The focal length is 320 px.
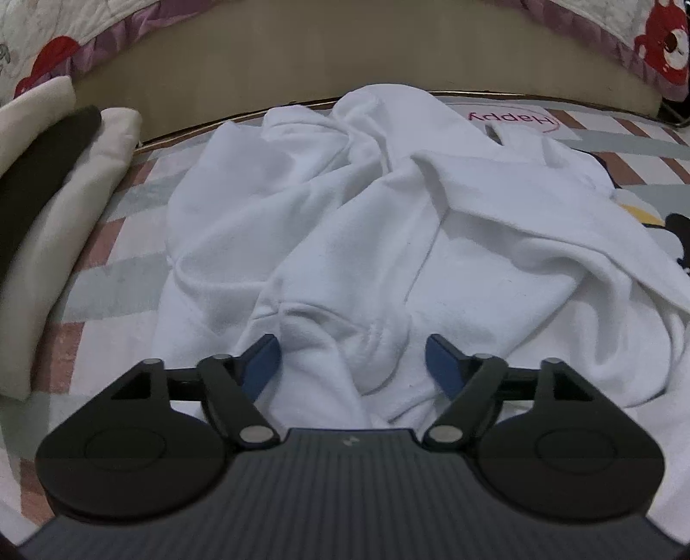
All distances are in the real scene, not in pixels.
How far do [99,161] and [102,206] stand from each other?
0.06 meters

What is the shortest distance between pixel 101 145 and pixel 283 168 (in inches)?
12.20

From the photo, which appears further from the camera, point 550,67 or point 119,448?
point 550,67

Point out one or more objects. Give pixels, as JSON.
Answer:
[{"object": "rug", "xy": [625, 142]}]

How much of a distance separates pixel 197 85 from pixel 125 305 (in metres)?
0.33

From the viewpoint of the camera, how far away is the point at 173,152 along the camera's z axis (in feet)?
1.29

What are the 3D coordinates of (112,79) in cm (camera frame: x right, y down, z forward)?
(-35.6, -28.9, 32.1)

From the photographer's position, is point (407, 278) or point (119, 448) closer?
point (119, 448)

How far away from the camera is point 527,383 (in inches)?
3.34

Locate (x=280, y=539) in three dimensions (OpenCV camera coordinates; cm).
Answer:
(-1.0, 4.1, 3.5)

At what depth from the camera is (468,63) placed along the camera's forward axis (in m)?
0.38

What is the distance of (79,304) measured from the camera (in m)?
0.24

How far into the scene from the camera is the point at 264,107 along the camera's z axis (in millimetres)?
422

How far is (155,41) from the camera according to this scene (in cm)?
29.8

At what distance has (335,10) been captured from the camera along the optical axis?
317mm

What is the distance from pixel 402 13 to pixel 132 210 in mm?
428

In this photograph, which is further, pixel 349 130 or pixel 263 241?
pixel 349 130

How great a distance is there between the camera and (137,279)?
0.830ft
